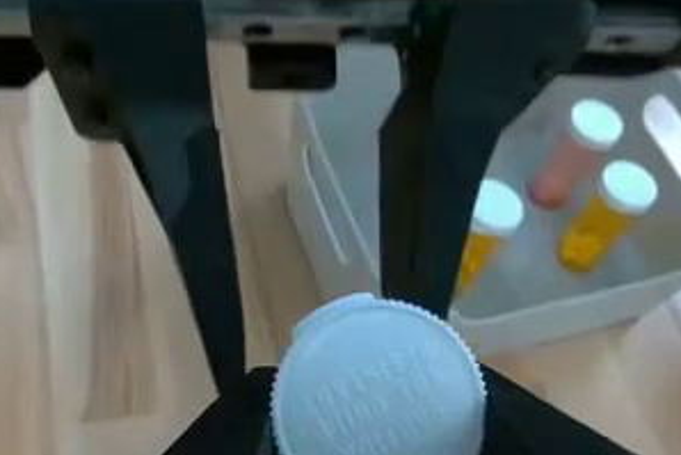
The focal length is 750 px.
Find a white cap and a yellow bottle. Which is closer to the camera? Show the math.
White cap: at (378, 398), depth ≈ 8.7 cm
Yellow bottle: at (622, 200), depth ≈ 33.7 cm
Depths: 8.7 < 33.7
Answer: white cap
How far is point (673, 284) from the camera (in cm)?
34.0
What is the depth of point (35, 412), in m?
0.31
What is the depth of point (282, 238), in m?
0.37
